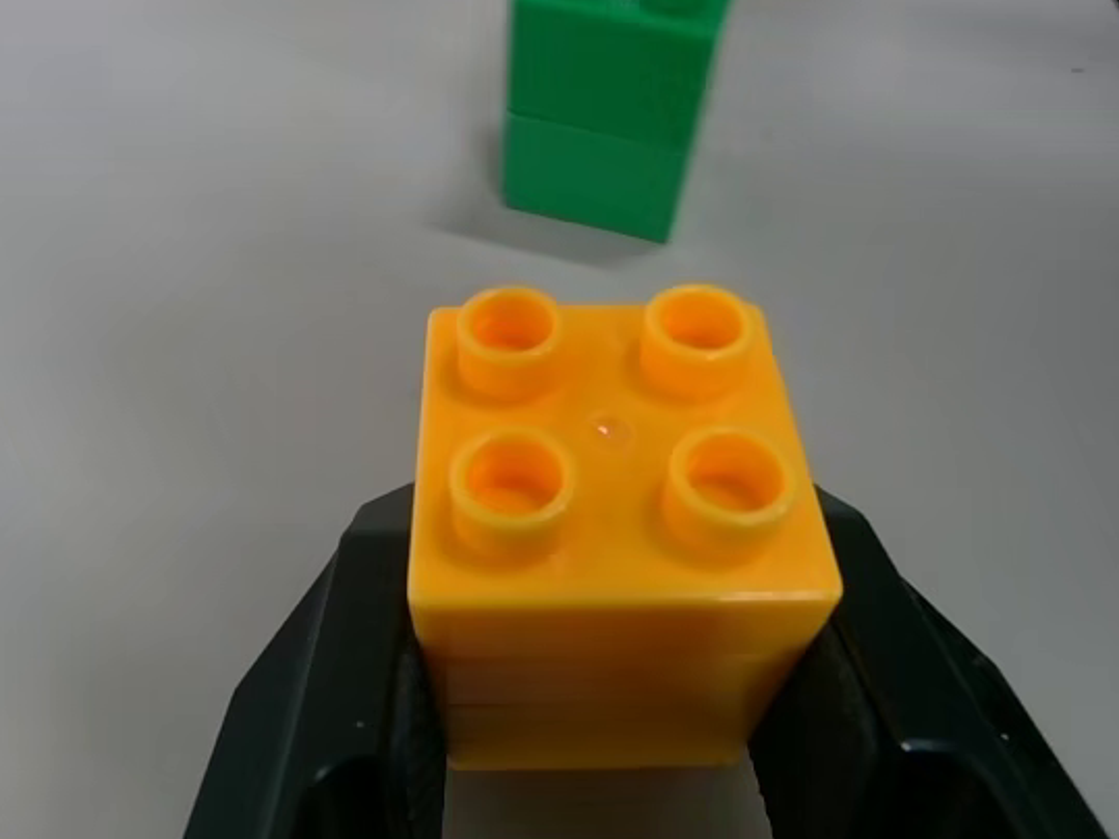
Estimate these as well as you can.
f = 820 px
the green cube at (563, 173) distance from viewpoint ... 14 cm
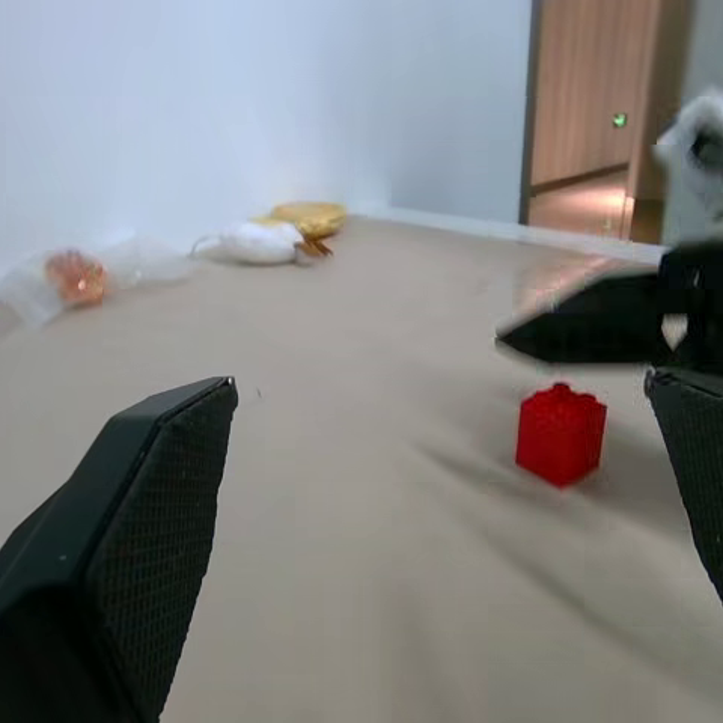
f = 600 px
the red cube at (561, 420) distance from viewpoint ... 27 cm
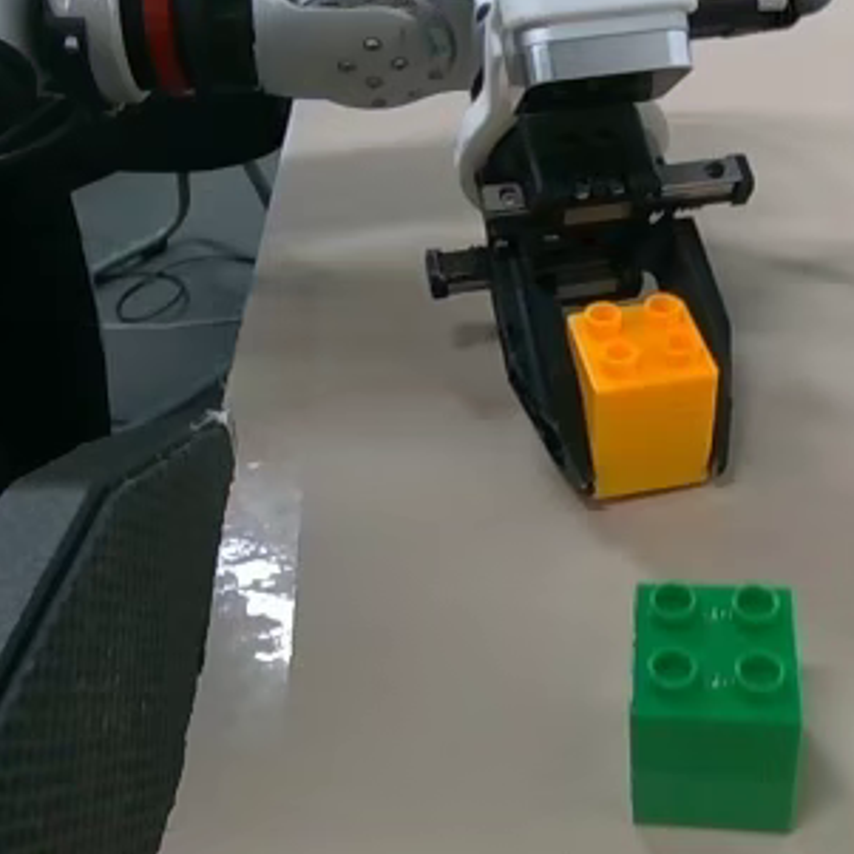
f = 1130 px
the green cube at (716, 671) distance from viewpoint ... 20 cm
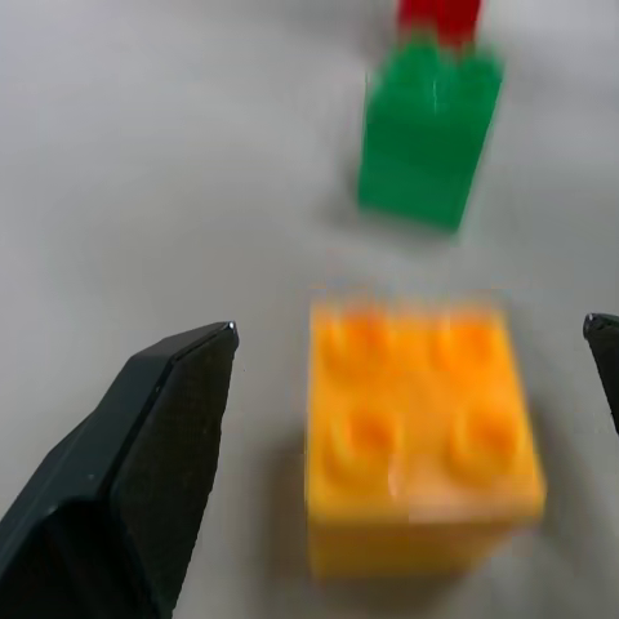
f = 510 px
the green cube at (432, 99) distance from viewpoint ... 12 cm
